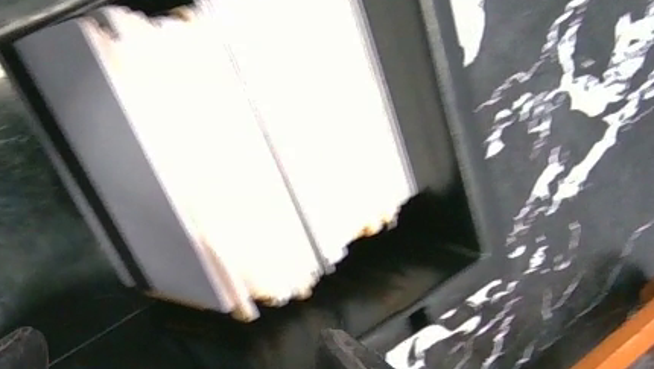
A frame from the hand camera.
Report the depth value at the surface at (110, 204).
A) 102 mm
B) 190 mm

B) 190 mm

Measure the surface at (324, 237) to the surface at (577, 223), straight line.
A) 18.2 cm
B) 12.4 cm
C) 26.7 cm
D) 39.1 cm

A) 18.2 cm

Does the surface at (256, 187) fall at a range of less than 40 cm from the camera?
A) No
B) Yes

B) Yes

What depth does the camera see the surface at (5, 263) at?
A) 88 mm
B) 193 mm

B) 193 mm

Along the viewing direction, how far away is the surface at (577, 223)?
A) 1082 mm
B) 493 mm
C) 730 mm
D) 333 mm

D) 333 mm

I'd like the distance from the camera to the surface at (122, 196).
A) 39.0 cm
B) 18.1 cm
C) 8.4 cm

B) 18.1 cm

